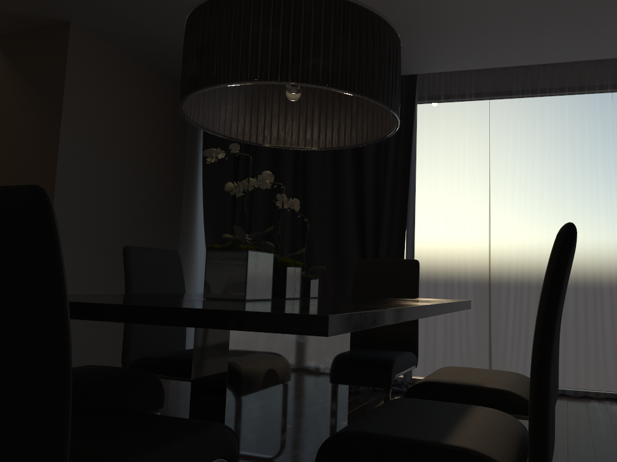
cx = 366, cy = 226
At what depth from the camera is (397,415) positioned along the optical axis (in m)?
1.34

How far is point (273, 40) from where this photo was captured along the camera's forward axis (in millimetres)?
1596

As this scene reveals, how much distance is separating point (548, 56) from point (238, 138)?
2.59 metres

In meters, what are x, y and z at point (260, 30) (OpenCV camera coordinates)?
(-0.32, -0.59, 1.61)

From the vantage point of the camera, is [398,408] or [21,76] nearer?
[398,408]

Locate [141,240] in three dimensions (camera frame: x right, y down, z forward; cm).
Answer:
(-178, 12, 418)

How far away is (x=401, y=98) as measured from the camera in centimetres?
456

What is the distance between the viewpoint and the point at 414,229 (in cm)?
458

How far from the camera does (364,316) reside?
3.83ft

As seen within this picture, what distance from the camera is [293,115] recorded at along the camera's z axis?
75.7 inches

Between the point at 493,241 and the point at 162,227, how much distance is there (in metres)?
2.75

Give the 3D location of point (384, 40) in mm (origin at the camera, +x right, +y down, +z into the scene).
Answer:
(61, -627, 1786)

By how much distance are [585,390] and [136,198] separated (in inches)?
149

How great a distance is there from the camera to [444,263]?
4.49 meters

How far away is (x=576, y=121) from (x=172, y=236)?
3508 mm

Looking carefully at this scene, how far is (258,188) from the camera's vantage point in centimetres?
469

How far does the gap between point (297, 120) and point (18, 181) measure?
2571mm

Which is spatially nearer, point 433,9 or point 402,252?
point 433,9

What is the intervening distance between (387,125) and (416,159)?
267cm

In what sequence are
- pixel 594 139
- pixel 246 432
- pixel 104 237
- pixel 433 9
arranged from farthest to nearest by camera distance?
pixel 594 139 > pixel 104 237 > pixel 433 9 > pixel 246 432

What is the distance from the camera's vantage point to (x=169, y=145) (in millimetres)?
4516

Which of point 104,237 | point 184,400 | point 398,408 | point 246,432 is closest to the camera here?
point 398,408
